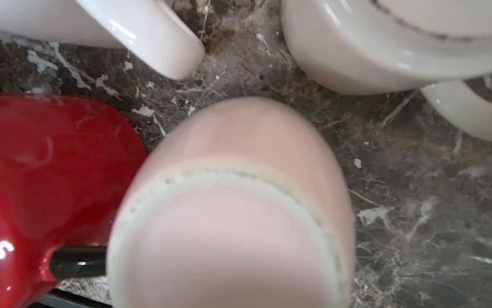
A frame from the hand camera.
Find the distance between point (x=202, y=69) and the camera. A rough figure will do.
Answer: 149 millimeters
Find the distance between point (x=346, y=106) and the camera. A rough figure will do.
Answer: 144 millimeters
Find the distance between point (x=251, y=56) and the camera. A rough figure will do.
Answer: 145 millimeters
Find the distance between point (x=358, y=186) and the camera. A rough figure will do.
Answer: 150 millimeters
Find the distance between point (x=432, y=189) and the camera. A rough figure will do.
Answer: 146 millimeters
